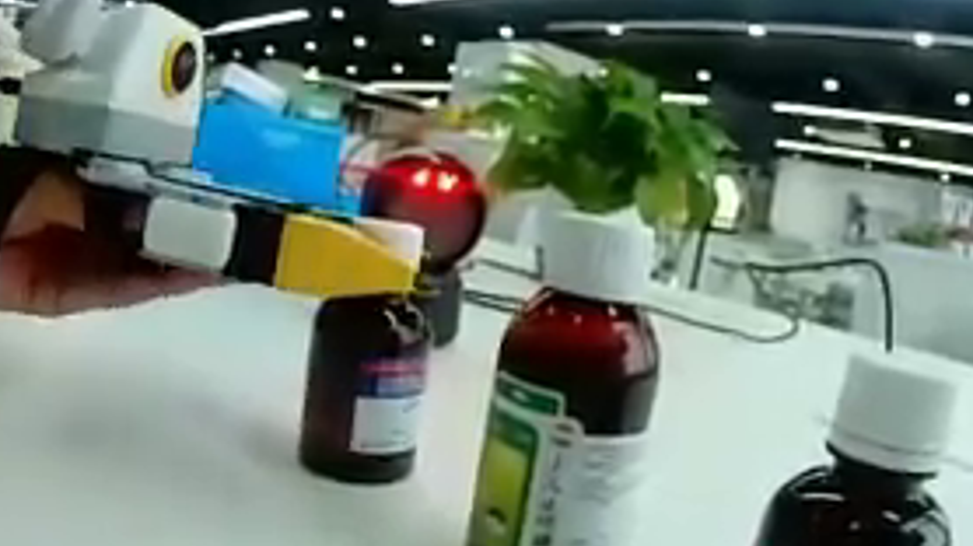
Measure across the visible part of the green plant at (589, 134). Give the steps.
Physical size ≈ 32.1 cm
Endpoints: (482, 106), (715, 168)
Apparent size = √((715 - 482)² + (168 - 106)²) = 241 px
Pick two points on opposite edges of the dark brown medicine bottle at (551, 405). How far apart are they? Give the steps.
Physical size ≈ 4.4 cm
Endpoints: (495, 395), (650, 424)
Apparent size = √((650 - 495)² + (424 - 395)²) = 158 px
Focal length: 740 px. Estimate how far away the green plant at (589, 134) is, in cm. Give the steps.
Distance from the camera = focal length · physical size / apparent size = 740 · 32.1 / 241 = 98.6 cm
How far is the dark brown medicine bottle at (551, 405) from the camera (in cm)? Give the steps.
Distance from the camera = focal length · physical size / apparent size = 740 · 4.4 / 158 = 20.6 cm
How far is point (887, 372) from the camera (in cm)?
14.1
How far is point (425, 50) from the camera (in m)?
5.340
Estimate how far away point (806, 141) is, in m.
4.976
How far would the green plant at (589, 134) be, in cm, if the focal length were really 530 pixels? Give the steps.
Distance from the camera = focal length · physical size / apparent size = 530 · 32.1 / 241 = 70.6 cm
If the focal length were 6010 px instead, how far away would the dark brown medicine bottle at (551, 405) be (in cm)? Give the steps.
Distance from the camera = focal length · physical size / apparent size = 6010 · 4.4 / 158 = 167.4 cm
